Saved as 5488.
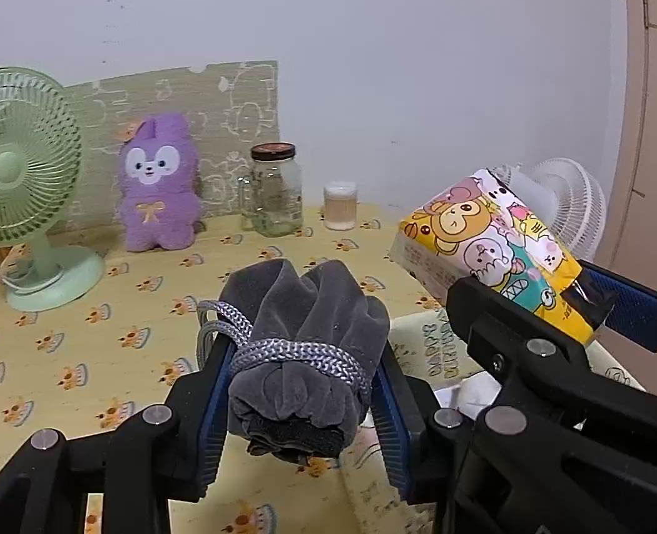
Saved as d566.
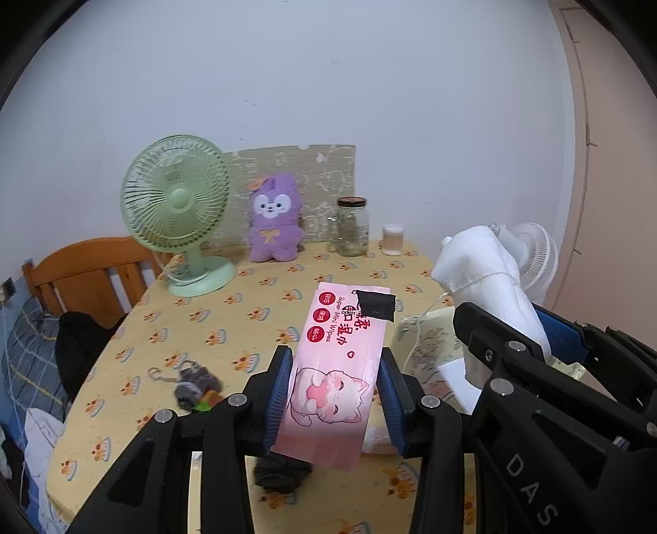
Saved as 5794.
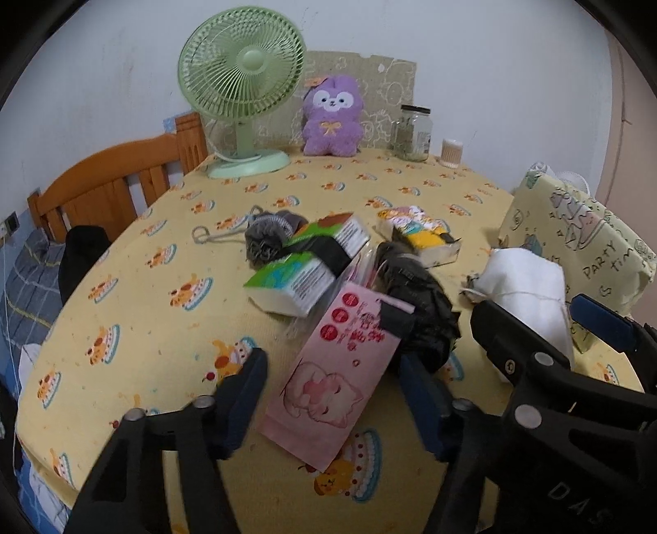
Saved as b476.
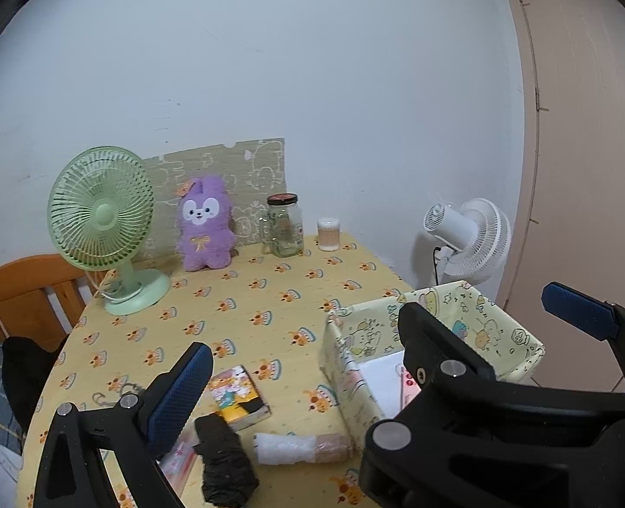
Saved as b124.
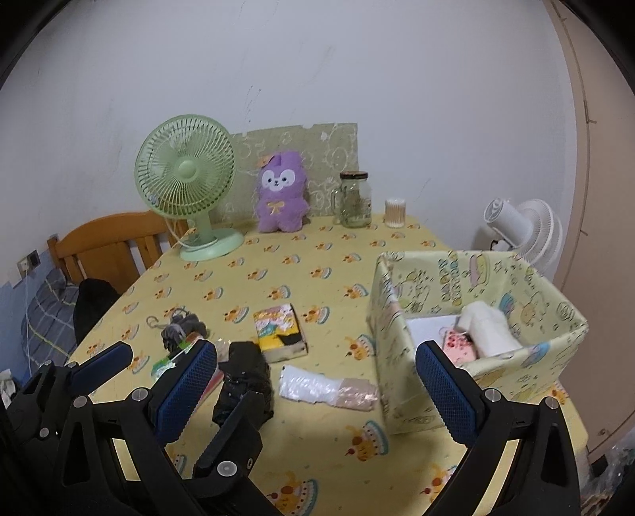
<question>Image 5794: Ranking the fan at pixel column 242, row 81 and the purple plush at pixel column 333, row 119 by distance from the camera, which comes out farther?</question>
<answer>The purple plush sits farther back.</answer>
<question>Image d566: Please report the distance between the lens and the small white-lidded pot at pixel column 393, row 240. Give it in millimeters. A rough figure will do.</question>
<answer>It's 624 mm away.</answer>
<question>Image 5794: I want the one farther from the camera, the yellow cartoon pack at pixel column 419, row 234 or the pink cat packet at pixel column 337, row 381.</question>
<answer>The yellow cartoon pack is deeper.</answer>
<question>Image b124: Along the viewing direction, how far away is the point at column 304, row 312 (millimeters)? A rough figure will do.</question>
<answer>334 mm.</answer>
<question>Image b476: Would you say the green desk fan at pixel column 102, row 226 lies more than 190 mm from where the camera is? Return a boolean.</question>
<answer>true</answer>
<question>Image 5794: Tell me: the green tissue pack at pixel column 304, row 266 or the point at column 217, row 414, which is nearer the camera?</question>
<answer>The point at column 217, row 414 is closer to the camera.</answer>
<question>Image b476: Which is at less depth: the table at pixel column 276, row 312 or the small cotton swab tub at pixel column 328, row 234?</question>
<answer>The table, by the look of it.</answer>
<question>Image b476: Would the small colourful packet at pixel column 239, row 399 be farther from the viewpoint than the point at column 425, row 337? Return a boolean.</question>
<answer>true</answer>
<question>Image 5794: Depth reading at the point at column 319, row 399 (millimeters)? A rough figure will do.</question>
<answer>Maybe 107 mm.</answer>
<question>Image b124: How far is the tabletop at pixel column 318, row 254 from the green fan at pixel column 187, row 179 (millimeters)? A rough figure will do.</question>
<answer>Roughly 304 mm in a straight line.</answer>
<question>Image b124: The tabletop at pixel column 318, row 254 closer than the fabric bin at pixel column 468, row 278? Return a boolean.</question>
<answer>false</answer>
